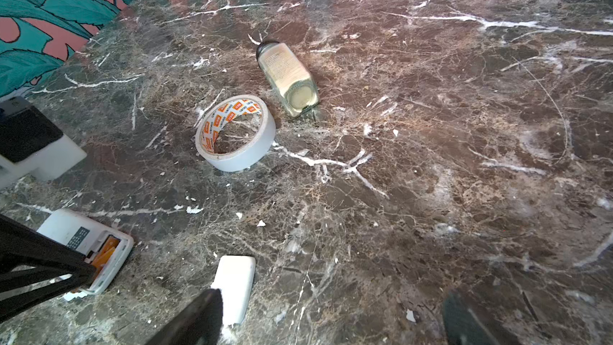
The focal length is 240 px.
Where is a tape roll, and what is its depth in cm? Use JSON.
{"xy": [243, 104], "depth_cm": 30.9}
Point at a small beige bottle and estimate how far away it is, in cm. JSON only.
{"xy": [289, 77], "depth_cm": 27.1}
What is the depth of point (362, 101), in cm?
28.8
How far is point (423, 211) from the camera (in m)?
0.21
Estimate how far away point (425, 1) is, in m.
0.36
